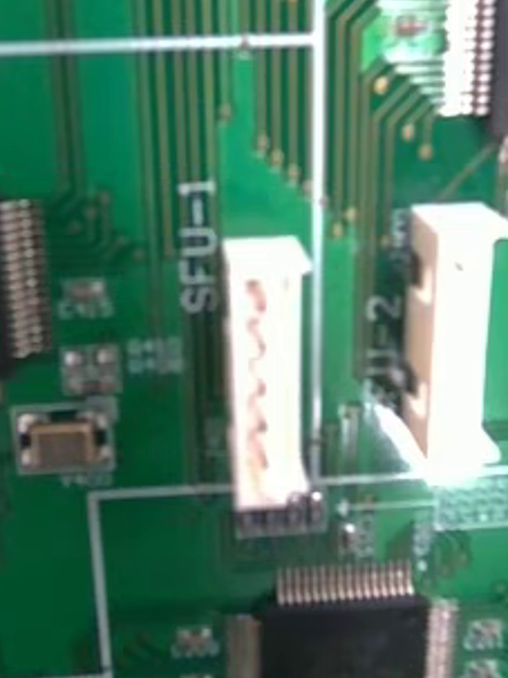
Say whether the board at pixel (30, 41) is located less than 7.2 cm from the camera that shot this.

yes

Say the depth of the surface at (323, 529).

5.1 cm

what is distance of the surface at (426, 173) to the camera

4.4 cm

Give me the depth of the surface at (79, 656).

5.2 cm

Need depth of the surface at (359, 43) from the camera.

4.2 cm

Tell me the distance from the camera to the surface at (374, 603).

5.2 cm

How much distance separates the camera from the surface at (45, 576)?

5.0 cm

